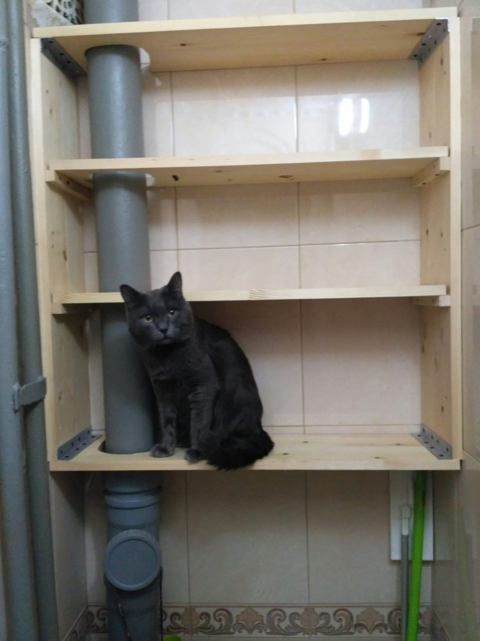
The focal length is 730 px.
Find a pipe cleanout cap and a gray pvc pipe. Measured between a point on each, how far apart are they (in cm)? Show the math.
Pipe cleanout cap: at (132, 560), depth ~ 145.8 cm
Gray pvc pipe: at (121, 237), depth ~ 145.7 cm
Offset across the image ~ 64.1 cm
Depth offset = 145.8 - 145.7 = 0.1 cm
Straight-line distance = sqrt(offset across the image**2 + depth offset**2) = sqrt(64.1**2 + 0.1**2) = 64.1 cm
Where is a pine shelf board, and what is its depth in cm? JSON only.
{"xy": [257, 39], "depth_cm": 140.8}
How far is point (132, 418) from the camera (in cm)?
147.7
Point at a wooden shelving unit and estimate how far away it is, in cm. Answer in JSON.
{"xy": [258, 168], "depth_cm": 140.8}
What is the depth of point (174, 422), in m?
1.466
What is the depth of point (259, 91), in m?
1.553
